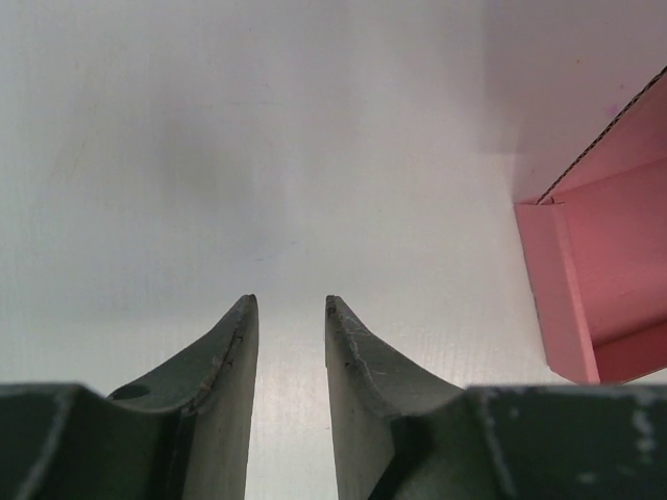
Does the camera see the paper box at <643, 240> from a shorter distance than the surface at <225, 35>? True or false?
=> False
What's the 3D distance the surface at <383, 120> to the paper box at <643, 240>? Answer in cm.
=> 13.3 centimetres
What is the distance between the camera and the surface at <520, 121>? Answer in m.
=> 0.197 metres
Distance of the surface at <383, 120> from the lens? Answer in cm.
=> 18.5 centimetres
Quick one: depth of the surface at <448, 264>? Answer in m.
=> 0.199 metres
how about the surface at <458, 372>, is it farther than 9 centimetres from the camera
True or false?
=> True
